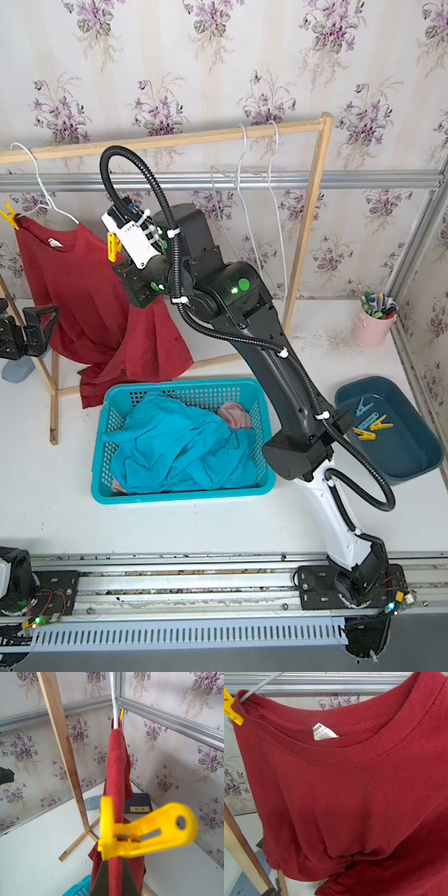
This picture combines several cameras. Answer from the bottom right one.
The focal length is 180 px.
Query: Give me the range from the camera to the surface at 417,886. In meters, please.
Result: 0.238 m
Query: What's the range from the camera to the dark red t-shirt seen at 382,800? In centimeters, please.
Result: 22.1 cm
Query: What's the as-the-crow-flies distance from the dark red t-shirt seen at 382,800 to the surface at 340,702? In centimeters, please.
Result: 35.6 cm
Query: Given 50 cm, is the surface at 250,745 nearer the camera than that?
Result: Yes
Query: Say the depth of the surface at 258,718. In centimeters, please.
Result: 20.8 cm
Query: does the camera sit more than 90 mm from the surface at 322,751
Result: Yes
